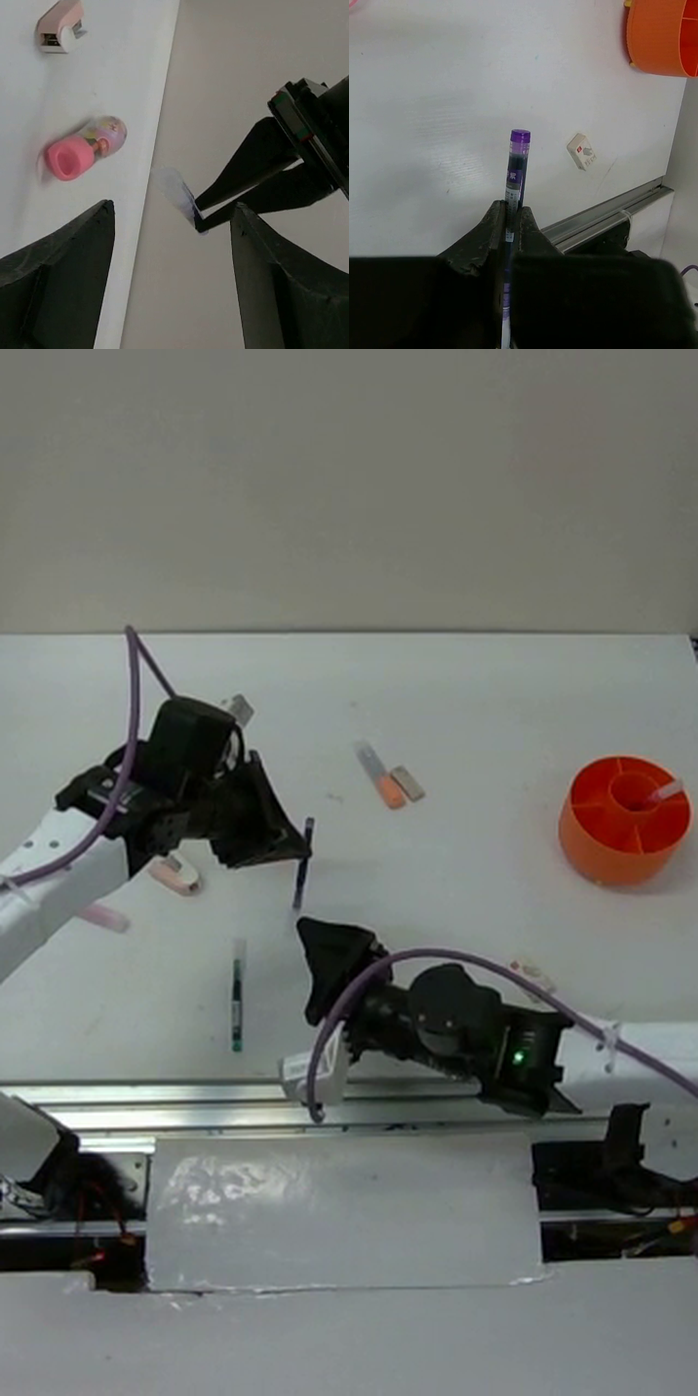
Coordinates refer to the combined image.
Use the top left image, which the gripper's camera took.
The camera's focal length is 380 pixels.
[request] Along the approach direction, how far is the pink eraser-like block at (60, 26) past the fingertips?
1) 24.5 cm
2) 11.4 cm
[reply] 1) 24.5 cm
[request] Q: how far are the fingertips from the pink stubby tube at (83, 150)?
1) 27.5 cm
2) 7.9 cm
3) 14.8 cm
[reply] 1) 27.5 cm
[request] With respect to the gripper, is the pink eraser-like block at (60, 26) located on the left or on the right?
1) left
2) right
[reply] 1) left
